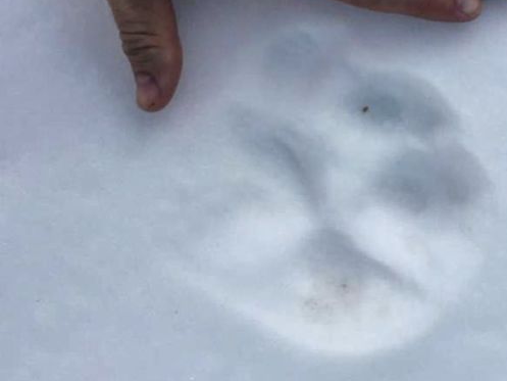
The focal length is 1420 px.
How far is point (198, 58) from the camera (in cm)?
64.5
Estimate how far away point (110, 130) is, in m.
0.642
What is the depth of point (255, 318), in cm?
61.8
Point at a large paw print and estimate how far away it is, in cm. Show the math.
Location: (340, 207)
Endpoints: (321, 348), (358, 69)
Size in the image = sqrt((358 - 321)^2 + (348 - 69)^2) = 281 px
Real size ≈ 12.3 cm
Distance = focal length * real size / size in the image = 1420 * 12.3 / 281 = 62.2 cm
